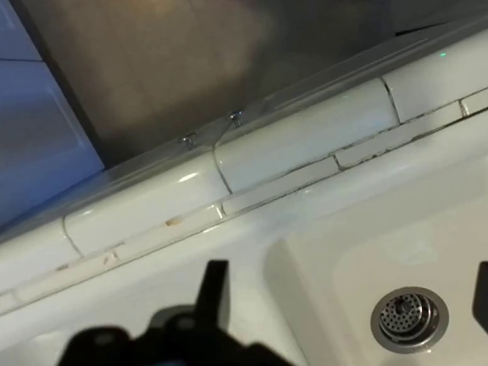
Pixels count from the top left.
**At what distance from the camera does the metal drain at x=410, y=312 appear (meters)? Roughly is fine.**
0.68 m

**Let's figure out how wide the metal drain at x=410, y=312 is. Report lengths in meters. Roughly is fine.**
0.11 m

